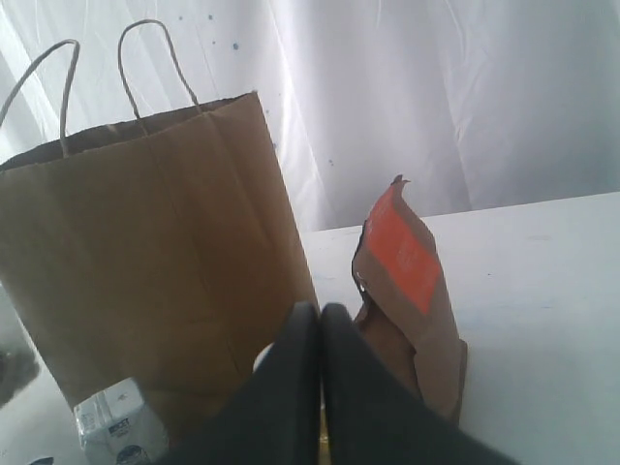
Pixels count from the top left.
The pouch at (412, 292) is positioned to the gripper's right.
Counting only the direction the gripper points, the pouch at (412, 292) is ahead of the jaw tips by 20.2 centimetres.
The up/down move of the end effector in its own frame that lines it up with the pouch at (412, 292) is 10.4 centimetres down.
